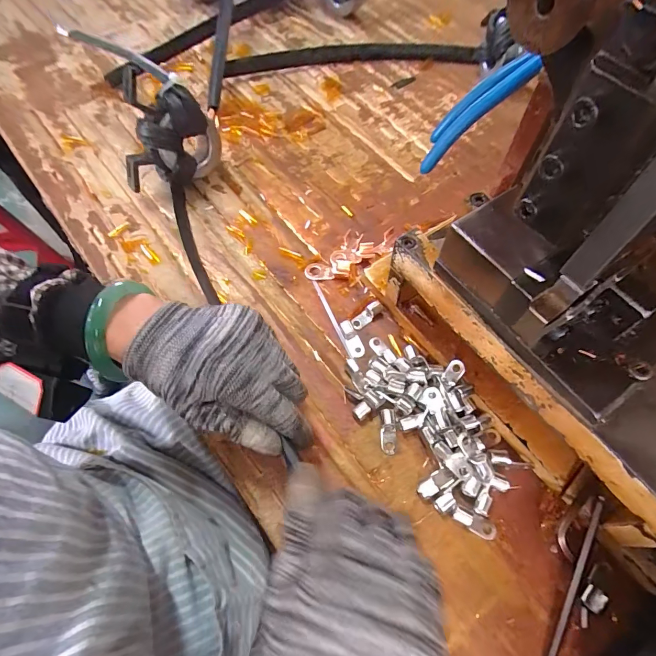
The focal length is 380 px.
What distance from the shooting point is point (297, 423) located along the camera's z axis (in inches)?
9.07

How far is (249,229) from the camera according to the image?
1.310 ft

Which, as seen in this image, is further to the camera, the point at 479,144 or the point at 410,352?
the point at 479,144

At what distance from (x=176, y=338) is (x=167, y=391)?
0.03 metres

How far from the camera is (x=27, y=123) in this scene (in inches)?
19.25

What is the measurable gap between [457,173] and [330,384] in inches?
11.15

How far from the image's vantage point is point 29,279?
0.27m

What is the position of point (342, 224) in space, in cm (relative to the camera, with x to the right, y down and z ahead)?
(1.5, -10.5, 40.2)

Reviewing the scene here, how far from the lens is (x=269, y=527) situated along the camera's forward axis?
257 mm

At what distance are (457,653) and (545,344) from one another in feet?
0.64

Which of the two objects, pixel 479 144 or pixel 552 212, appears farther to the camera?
pixel 479 144

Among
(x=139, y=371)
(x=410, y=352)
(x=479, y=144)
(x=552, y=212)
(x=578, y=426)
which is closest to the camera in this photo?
(x=552, y=212)

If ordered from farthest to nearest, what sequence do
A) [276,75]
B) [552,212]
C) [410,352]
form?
[276,75] → [410,352] → [552,212]

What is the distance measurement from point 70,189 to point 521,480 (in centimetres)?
52.1

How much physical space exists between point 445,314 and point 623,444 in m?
0.13

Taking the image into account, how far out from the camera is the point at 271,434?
0.745 feet

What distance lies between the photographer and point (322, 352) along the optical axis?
12.89 inches

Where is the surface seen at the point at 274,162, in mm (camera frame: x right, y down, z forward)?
(-60, -186, 448)

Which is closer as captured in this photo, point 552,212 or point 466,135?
point 552,212

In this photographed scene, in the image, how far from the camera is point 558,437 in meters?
0.27

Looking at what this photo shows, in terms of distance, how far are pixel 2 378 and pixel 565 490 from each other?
0.40m

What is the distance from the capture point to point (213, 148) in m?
0.41

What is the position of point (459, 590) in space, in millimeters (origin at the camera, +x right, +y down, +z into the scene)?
(86, 172, 235)
